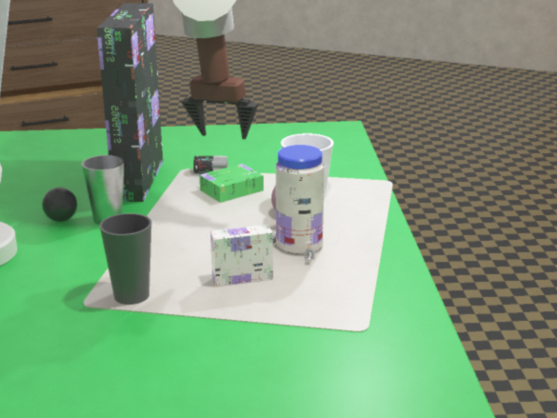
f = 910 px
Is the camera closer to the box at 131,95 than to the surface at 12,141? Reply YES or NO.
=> YES.
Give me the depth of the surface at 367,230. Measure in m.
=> 1.44 meters.
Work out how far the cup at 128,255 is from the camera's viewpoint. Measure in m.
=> 1.19 meters.
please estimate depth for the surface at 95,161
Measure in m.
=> 1.47 meters.
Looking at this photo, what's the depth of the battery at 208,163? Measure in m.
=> 1.65 meters.
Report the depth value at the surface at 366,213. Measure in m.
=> 1.50 meters.
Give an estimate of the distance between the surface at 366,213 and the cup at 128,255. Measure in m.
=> 0.46 meters.
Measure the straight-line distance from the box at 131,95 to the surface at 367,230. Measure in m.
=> 0.44 meters.
